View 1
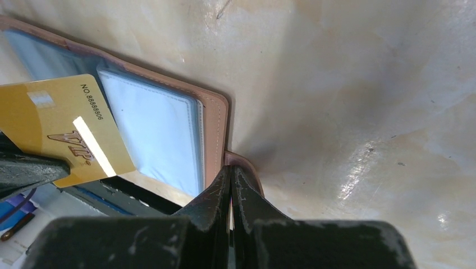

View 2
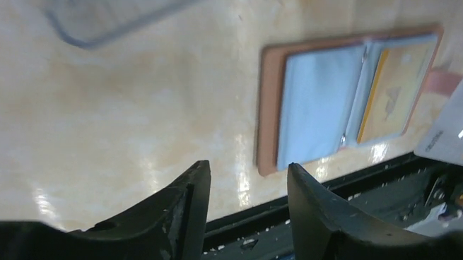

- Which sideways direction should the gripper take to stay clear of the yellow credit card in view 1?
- Right.
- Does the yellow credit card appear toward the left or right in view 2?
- Right.
